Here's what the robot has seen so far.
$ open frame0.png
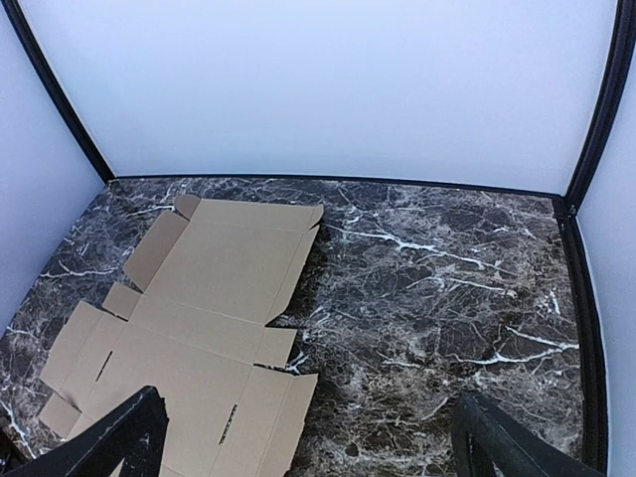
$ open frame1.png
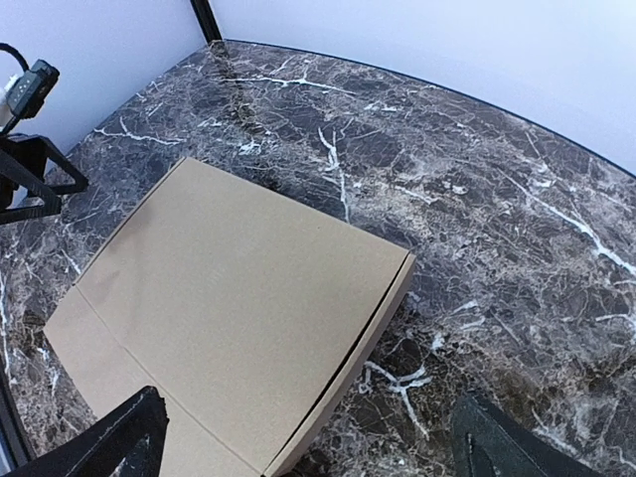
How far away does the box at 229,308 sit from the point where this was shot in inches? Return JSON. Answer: {"estimate_in": 9.4}
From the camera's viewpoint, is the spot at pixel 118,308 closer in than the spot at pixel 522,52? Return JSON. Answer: {"estimate": true}
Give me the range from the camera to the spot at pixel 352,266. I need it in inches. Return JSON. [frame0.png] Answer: {"estimate_in": 20.4}
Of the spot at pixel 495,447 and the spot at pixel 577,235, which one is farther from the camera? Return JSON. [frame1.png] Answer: {"estimate": "spot at pixel 577,235"}
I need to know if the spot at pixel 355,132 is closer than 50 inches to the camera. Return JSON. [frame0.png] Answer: {"estimate": true}
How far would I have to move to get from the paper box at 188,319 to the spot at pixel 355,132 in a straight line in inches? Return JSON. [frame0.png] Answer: {"estimate_in": 17.1}
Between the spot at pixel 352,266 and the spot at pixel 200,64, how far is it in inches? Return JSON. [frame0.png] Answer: {"estimate_in": 18.5}
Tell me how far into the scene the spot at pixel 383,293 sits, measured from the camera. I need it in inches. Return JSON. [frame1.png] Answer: {"estimate_in": 8.8}
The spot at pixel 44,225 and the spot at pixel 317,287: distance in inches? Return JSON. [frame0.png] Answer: {"estimate_in": 30.0}
